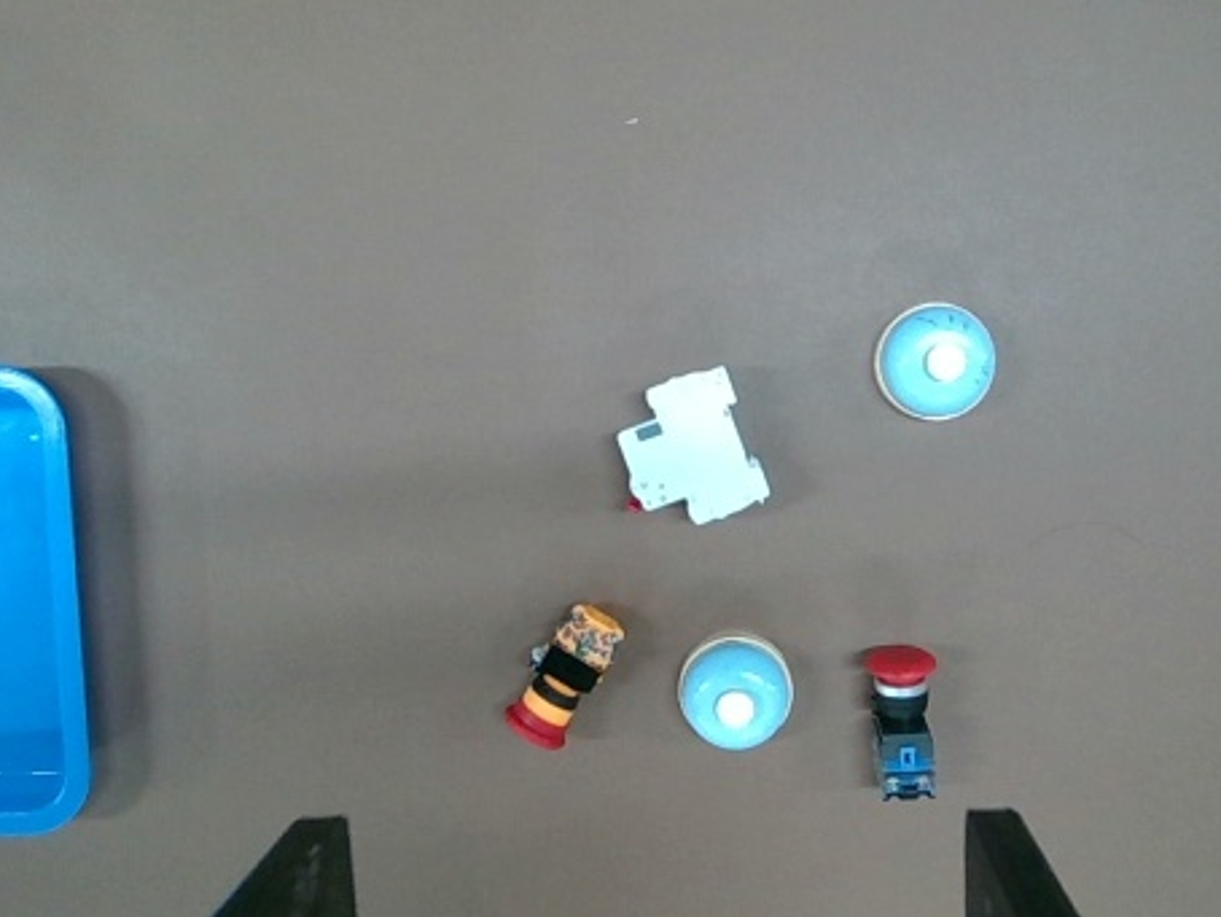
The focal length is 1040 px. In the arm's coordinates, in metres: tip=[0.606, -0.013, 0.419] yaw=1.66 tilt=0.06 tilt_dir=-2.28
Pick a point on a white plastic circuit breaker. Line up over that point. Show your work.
White plastic circuit breaker: at (687, 455)
Spot straight below the gripper: (732, 513)
Offset right in the image ≈ -0.023 m
Offset up in the image ≈ 0.031 m
Image right, in the arm's axes = (cos(yaw), sin(yaw)) = (cos(1.66), sin(1.66)) = (-0.089, 0.996)
Image up, in the arm's axes = (-sin(yaw), cos(yaw)) = (-0.996, -0.089)
Move = offset right · image right + offset up · image up = -0.023 · (-0.089, 0.996) + 0.031 · (-0.996, -0.089) = (-0.029, -0.026) m
Goal = tip + move = (0.606, -0.013) + (-0.029, -0.026) = (0.577, -0.039) m
Length of the move = √((-0.029)² + (-0.026)²) = 0.039 m
Lined up before moving (within 0.02 m)? 0.039 ≥ 0.02, so no
